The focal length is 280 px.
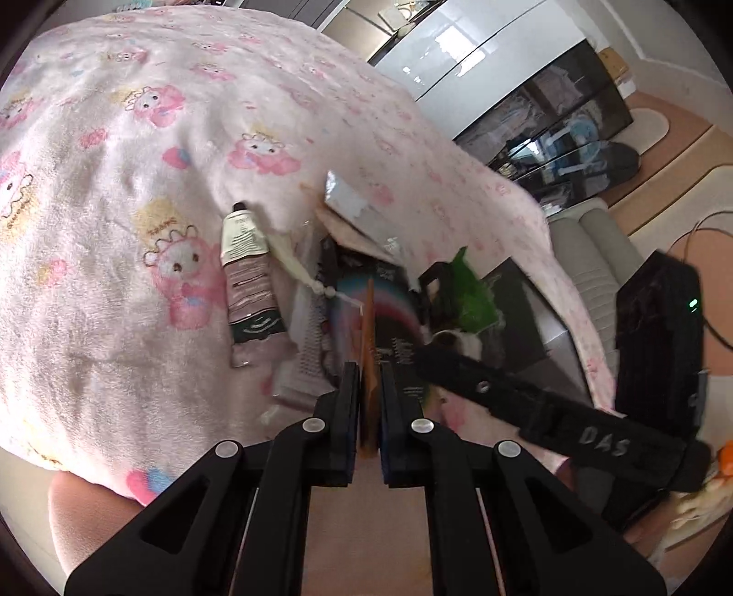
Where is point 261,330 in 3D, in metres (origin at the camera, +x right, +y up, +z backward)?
(-0.068, -0.021, -0.176)

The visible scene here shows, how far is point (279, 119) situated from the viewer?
1.039 ft

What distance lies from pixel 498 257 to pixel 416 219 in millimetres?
388

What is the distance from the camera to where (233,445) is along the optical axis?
66mm

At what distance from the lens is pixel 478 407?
12.71 inches

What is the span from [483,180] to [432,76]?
1.026m

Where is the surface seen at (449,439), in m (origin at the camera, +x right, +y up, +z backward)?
(0.023, -0.039, -0.068)

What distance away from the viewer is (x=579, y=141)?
145.9cm

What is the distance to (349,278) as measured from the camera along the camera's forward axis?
23.3 centimetres

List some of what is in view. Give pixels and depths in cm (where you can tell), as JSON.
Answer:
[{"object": "brown wooden comb", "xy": [368, 321]}, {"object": "cream tube", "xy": [250, 275], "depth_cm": 19.0}]

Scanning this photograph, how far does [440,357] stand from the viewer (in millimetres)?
130

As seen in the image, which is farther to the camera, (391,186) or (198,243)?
(391,186)

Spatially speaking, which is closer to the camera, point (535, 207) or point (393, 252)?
point (393, 252)

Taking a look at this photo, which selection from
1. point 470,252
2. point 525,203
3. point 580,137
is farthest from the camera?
point 580,137

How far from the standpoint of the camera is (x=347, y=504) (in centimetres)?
15.4

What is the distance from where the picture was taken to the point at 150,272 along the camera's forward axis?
0.452 ft

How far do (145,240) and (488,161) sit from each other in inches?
88.67

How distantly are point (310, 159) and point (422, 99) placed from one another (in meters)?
1.832
